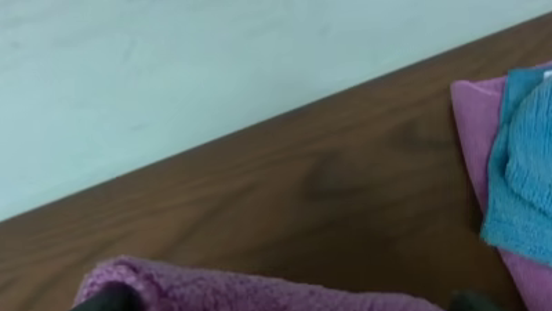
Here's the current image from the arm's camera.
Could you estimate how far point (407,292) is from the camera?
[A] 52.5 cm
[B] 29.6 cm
B
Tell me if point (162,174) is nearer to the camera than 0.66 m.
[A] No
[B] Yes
B
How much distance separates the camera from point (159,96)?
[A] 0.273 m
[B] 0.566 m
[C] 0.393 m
C
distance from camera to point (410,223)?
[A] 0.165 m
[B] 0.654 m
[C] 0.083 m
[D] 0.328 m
D
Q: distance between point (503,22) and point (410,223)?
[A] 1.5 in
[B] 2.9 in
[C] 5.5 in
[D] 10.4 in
D
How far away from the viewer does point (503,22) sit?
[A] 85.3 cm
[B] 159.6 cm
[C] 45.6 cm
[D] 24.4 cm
C
